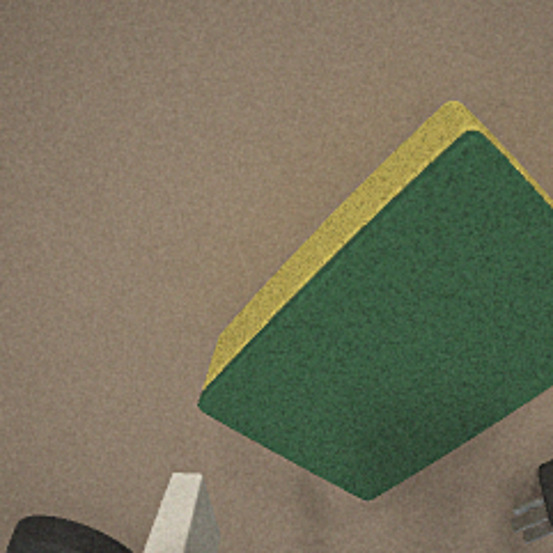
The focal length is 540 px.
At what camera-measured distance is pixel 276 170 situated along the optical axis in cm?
14.8

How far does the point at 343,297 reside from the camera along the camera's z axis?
12.6 centimetres

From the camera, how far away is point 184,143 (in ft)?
0.480

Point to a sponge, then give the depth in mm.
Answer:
(416, 315), 126 mm

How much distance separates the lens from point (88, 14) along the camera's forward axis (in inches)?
5.07

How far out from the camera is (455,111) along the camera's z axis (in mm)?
119

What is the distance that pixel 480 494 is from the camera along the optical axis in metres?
0.212

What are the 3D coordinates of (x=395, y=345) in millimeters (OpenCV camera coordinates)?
(30, 17, 131)

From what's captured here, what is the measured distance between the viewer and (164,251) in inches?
6.54

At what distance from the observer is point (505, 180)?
0.342ft
